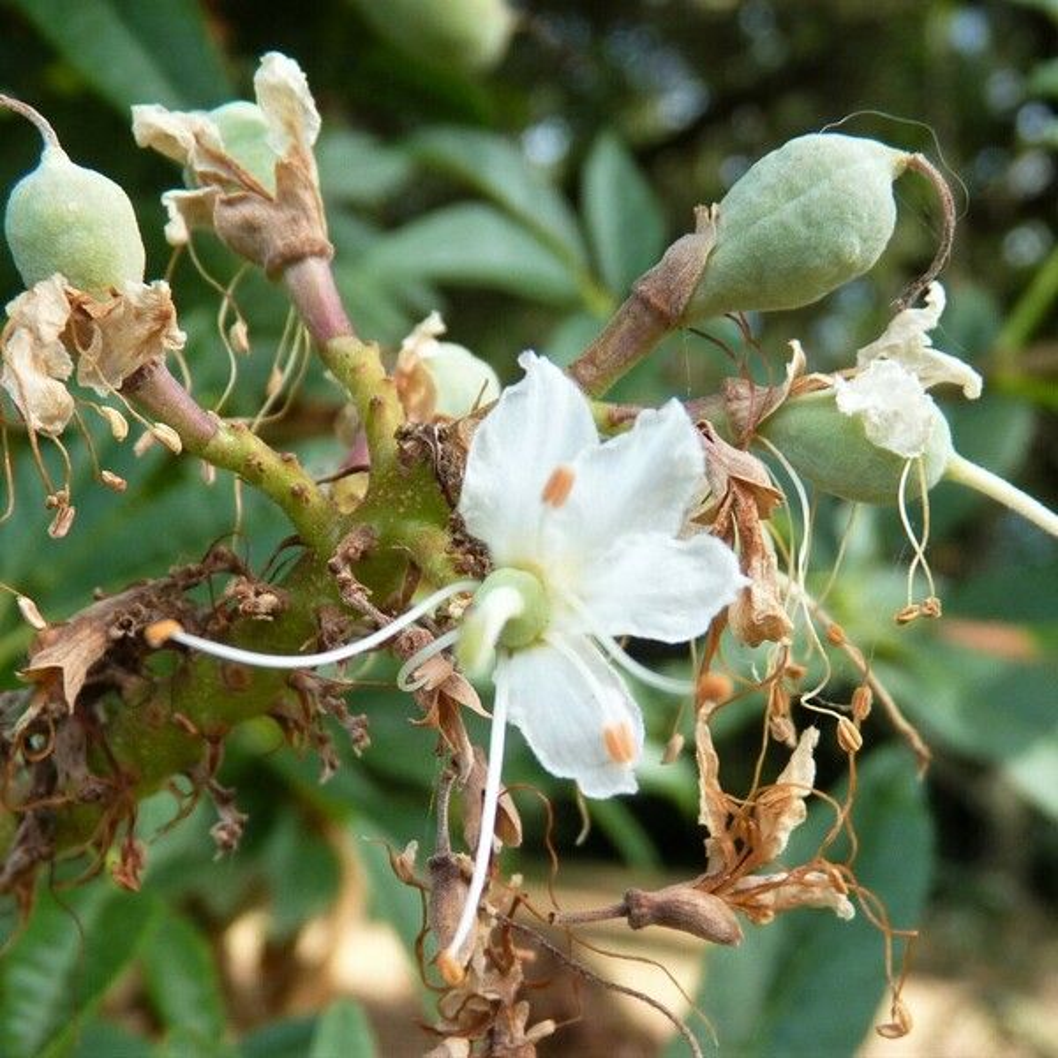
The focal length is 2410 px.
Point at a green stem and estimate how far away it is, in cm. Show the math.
Pixel: (237, 454)
Opposite edges: (131, 374), (337, 533)
Size in the image = √((337 − 131)² + (533 − 374)²) = 260 px
Physical size ≈ 1.2 cm
Depth = focal length × physical size / size in the image = 2410 × 1.2 / 260 = 11.1 cm
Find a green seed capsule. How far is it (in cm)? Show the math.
Pixel: (799, 224)
Opposite edges: (685, 320), (893, 149)
Size in the image = √((893 − 685)² + (320 − 149)²) = 269 px
Physical size ≈ 1.2 cm
Depth = focal length × physical size / size in the image = 2410 × 1.2 / 269 = 10.8 cm
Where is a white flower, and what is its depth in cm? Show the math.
Pixel: (589, 561)
Opposite edges: (572, 381), (603, 794)
Size in the image = √((603 − 572)² + (794 − 381)²) = 414 px
Physical size ≈ 1.8 cm
Depth = focal length × physical size / size in the image = 2410 × 1.8 / 414 = 10.5 cm
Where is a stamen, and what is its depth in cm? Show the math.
Pixel: (323, 655)
Opposite edges: (150, 626), (475, 584)
Size in the image = √((475 − 150)² + (626 − 584)²) = 328 px
Physical size ≈ 1.4 cm
Depth = focal length × physical size / size in the image = 2410 × 1.4 / 328 = 10.3 cm
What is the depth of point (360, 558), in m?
0.108
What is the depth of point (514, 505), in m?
0.103
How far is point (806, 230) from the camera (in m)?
0.109
